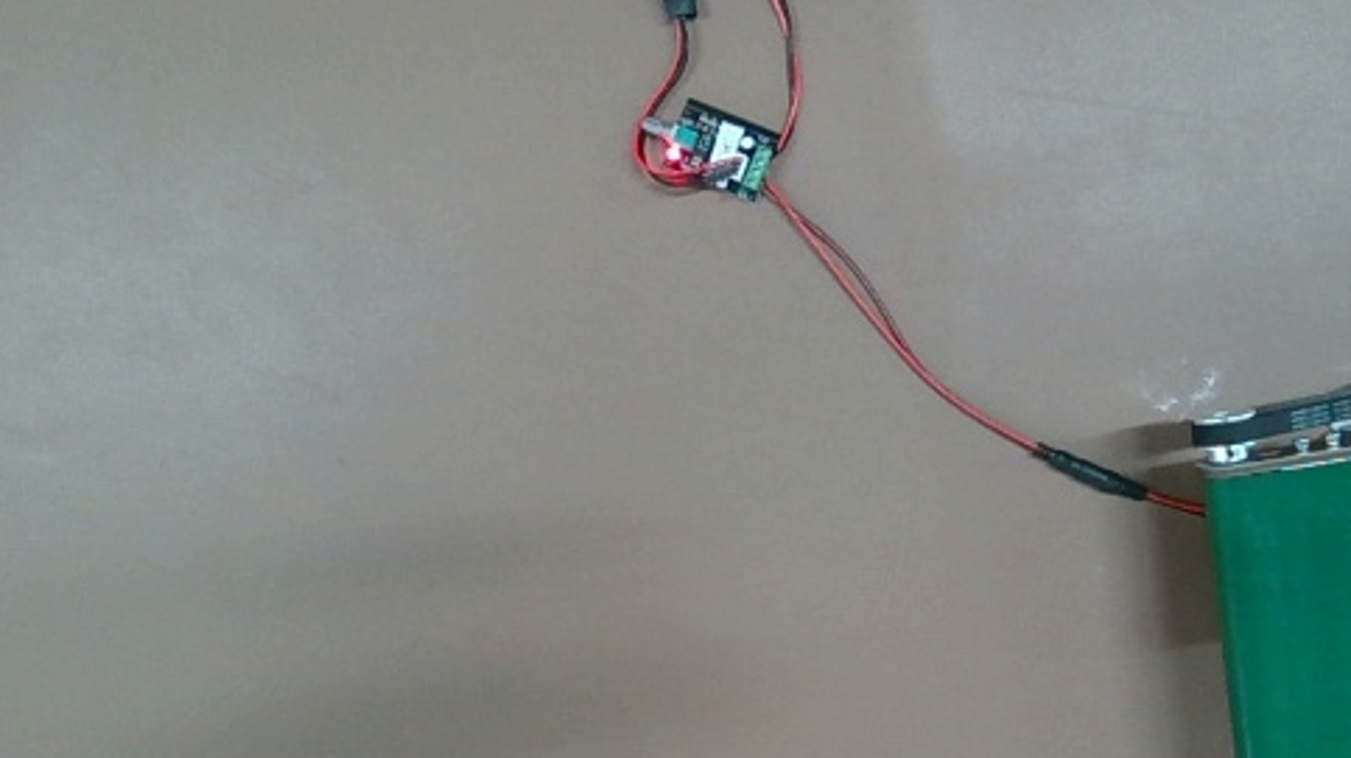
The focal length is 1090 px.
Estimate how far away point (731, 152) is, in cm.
52.6
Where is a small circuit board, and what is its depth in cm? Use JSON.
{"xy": [731, 146], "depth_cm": 52.5}
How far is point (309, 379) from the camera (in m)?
0.555
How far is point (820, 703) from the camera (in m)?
0.568
